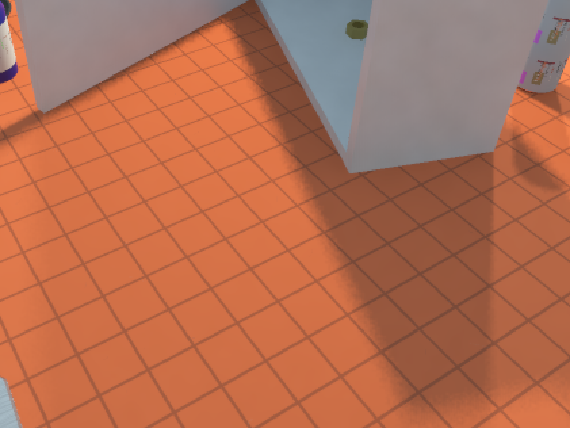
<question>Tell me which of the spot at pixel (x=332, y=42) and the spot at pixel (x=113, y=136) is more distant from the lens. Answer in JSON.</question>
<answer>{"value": "spot at pixel (x=332, y=42)"}</answer>
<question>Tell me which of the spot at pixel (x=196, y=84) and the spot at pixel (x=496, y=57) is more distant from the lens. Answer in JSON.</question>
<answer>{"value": "spot at pixel (x=196, y=84)"}</answer>
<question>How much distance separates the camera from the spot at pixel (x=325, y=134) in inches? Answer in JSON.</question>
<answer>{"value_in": 29.9}</answer>
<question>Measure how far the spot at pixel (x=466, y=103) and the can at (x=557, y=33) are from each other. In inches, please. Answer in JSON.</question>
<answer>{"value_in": 6.7}</answer>
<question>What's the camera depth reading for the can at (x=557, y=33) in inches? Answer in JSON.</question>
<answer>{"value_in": 30.6}</answer>
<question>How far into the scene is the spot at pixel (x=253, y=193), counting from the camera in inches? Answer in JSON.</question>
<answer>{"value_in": 27.0}</answer>
